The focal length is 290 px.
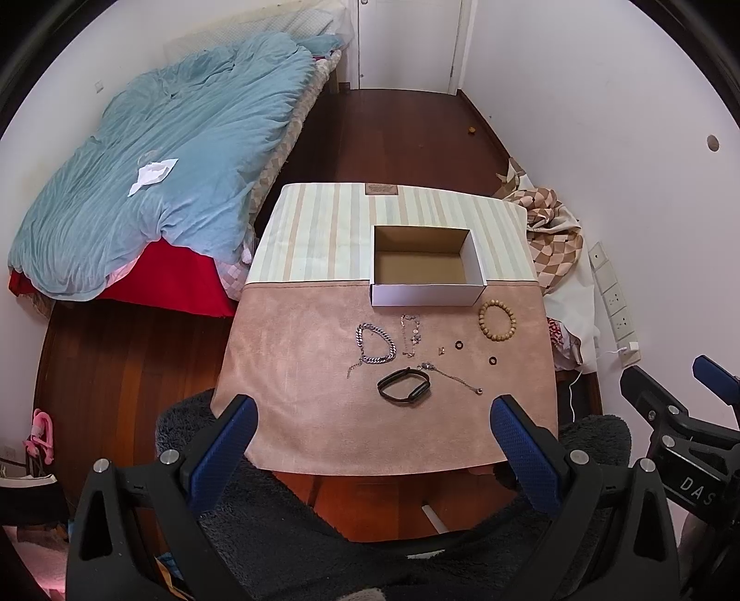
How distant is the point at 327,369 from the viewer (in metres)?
0.432

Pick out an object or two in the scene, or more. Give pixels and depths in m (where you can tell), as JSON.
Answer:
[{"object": "blue duvet", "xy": [162, 185], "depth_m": 0.412}, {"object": "empty white cardboard box", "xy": [428, 295], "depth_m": 0.446}, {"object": "wooden bead bracelet", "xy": [496, 320]}, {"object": "black band", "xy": [403, 386]}, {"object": "thin charm bracelet", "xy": [410, 334]}, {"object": "heavy silver chain", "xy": [376, 343]}]

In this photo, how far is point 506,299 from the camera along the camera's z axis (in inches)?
19.30

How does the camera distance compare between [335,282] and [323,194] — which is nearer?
[335,282]

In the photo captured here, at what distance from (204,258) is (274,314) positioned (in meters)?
0.252

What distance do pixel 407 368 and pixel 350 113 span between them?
1947 mm

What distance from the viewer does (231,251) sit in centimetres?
53.5

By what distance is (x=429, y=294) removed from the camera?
446 millimetres

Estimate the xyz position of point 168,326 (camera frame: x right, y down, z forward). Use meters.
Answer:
(-0.815, 0.050, 0.927)

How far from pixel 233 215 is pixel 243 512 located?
524 mm

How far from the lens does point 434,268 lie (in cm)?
51.3

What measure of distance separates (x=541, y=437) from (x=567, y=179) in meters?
1.254

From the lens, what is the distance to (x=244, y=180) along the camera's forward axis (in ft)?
1.727

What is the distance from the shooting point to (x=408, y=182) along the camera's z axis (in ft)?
4.244

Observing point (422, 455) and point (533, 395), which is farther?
point (533, 395)

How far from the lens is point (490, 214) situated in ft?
1.931

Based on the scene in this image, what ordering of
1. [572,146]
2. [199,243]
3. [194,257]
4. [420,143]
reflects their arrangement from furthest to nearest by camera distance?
[420,143]
[572,146]
[194,257]
[199,243]

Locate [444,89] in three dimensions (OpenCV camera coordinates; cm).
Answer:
(64.8, -199.7, 188.6)
